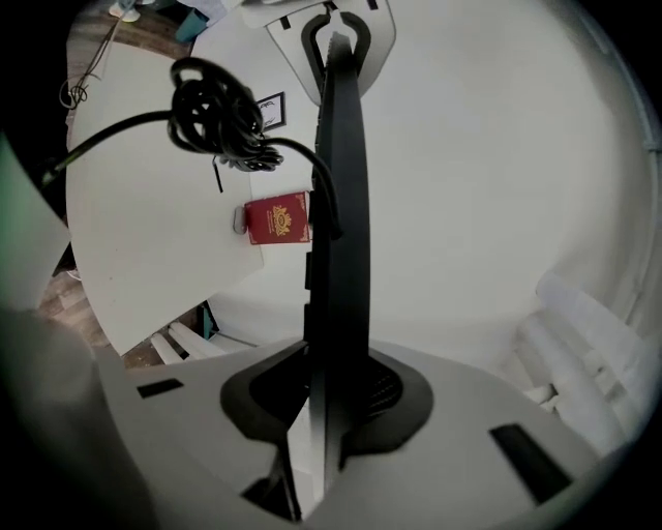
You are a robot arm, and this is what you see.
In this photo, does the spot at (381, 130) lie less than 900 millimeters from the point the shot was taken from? yes
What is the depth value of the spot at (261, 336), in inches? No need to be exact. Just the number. 35
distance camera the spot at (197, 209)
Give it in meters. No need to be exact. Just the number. 0.37
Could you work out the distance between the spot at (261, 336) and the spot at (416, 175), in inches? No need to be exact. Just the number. 45
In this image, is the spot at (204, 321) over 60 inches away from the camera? no
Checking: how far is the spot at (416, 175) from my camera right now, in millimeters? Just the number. 416
